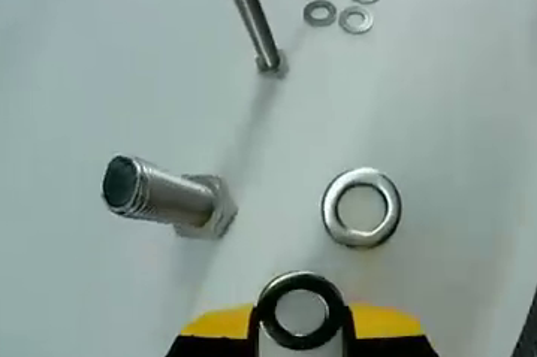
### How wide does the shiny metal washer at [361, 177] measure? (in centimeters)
3.6 centimeters wide.

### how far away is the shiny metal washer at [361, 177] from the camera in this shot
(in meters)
Maybe 0.142 meters.

